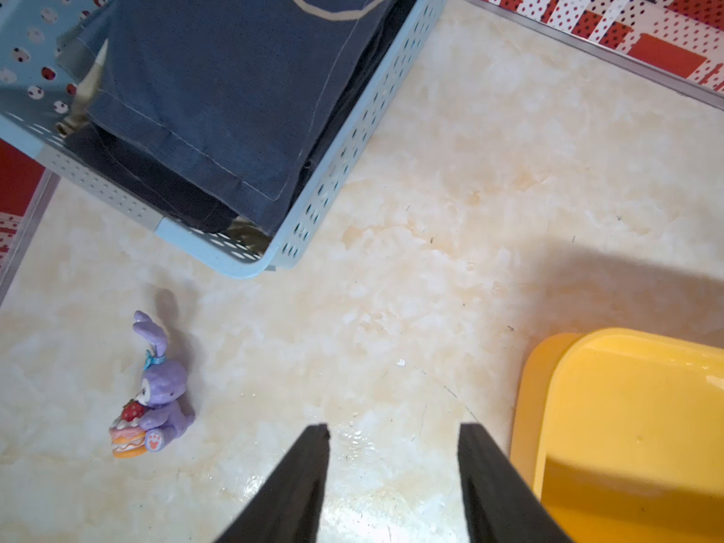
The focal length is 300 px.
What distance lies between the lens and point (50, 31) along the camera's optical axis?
0.701 feet

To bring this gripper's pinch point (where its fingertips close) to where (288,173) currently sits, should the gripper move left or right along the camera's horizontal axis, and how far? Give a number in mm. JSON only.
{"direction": "left", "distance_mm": 55}

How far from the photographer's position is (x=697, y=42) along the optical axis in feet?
0.832

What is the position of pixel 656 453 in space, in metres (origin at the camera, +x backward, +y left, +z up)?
(-0.236, -0.250, -0.144)

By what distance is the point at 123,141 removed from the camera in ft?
0.732

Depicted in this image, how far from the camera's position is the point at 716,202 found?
250mm

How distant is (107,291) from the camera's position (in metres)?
0.271

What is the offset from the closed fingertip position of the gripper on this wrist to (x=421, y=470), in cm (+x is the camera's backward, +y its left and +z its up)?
(-15.4, -4.0, -10.4)

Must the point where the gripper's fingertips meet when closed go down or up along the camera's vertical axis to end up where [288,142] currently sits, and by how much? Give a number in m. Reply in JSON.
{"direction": "up", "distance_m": 0.126}

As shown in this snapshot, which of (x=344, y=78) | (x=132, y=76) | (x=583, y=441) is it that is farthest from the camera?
(x=583, y=441)

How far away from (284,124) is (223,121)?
0.125 feet

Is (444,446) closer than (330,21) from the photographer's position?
No

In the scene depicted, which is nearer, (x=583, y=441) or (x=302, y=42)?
(x=302, y=42)

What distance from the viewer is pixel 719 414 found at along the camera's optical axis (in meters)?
0.234

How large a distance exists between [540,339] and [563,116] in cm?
19.2

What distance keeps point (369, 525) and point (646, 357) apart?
0.881 ft

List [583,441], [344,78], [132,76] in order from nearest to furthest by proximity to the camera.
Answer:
[344,78] < [132,76] < [583,441]

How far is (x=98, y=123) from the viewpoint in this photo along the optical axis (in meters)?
0.216

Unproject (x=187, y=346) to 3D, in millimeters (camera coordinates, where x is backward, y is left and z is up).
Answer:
(-265, 141, -57)

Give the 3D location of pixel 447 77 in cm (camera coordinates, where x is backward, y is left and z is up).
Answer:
(-27.0, -7.9, 16.6)

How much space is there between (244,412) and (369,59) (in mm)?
261

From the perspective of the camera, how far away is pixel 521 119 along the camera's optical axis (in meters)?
0.264

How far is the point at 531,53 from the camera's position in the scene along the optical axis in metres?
0.268

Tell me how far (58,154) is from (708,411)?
1.653 ft

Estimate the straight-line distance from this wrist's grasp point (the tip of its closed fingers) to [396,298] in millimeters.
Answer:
168

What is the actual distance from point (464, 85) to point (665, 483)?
366 millimetres

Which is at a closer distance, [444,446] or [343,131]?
[343,131]
